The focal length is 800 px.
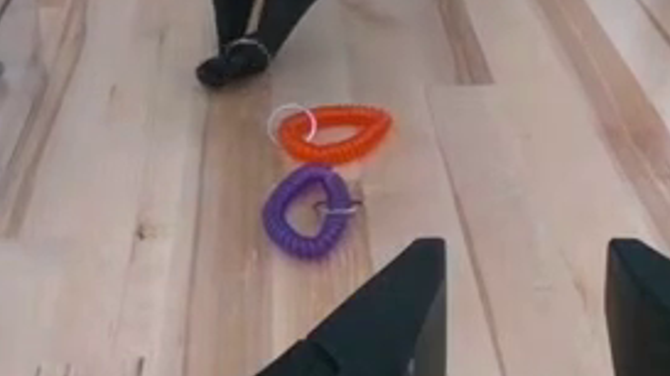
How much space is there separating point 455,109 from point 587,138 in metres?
0.078

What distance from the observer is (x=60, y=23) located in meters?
0.530

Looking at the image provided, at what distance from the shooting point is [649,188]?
0.400 m

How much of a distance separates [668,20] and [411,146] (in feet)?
0.789

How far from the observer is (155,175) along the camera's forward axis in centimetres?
41.6

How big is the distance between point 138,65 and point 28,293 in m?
0.179

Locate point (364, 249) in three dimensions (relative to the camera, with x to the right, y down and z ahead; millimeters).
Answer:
(15, 28, 373)

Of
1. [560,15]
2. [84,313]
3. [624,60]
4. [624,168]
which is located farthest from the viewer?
[560,15]

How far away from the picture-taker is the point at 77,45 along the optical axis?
512mm

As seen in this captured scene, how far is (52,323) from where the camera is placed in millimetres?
348

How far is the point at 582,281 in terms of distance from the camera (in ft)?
1.158

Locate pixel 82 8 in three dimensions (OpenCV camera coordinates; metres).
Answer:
(-0.163, -0.119, 0.547)

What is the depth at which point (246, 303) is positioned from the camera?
0.351m

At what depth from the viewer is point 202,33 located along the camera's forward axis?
52.2 cm

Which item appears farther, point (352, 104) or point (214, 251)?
point (352, 104)

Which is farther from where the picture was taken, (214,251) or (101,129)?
(101,129)

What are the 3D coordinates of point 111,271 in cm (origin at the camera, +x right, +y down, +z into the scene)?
(-9.5, 3.6, 36.8)

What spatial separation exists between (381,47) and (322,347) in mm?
446

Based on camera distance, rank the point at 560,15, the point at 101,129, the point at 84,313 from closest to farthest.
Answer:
the point at 84,313 < the point at 101,129 < the point at 560,15

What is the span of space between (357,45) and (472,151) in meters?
0.125

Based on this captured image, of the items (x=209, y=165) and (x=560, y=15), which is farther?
(x=560, y=15)

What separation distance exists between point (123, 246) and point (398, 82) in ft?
0.612

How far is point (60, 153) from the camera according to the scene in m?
0.432
